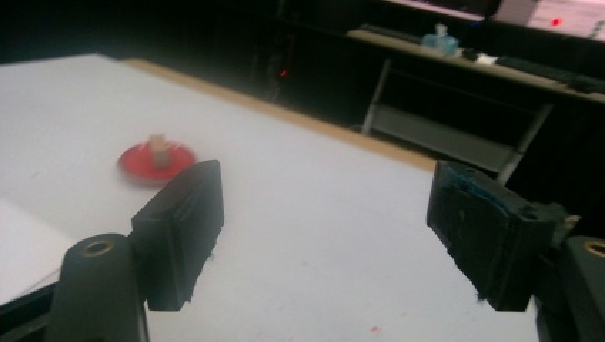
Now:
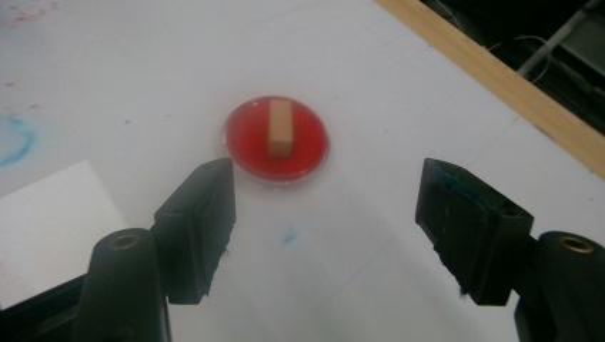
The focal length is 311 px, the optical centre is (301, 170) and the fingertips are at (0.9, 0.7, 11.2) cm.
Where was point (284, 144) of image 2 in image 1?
[163, 155]
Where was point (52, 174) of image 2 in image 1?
out of view
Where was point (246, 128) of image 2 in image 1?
[138, 159]
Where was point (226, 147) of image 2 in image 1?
[125, 176]
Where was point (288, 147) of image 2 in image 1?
[167, 157]
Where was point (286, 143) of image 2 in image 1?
[164, 154]
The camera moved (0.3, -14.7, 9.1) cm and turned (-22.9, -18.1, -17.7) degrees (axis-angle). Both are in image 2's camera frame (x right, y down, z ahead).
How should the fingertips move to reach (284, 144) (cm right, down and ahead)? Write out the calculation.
In image 1: (163, 155)
Lens distortion: small
With the camera's turn undone = (163, 155) rotated by (22.9, 18.1, 17.7) degrees = (290, -1)
Shift in y = -1 − 144 = -145 px
Pixels from centre = -1 − 170 = -171 px
Depth = (focal length × move down − pixels from centre × move ahead) / shift = (311 × (-14.7) − (-171) × 9.1) / (-145) = (-4571.7 − (-1556.1)) / (-145) = -3015.6 / (-145) = 20.8 cm
Right of the camera = (x − centre x) × depth / focal length = (284 − 301) × 20.8 / 311 = -1.1 cm
Down from the camera = (y − centre y) × depth / focal length = (144 − 170) × 20.8 / 311 = -1.7 cm
Offset = (right, down, depth) − fingertips = (-1.1, -1.7, 20.8) − (0.9, 0.7, 11.2) = (-2.0, -2.4, 9.6) cm
Between the fingers? no
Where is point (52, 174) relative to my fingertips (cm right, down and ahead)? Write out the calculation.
In image 1: out of view, so can't triangulate
Depth ≈ 20.1 cm
Right of the camera ≈ -16.3 cm
Down from the camera ≈ 0.3 cm
Offset = (right, down, depth) − fingertips = (-16.3, 0.3, 20.1) − (0.9, 0.7, 11.2) = (-17.2, -0.4, 8.9) cm
Between the fingers? no
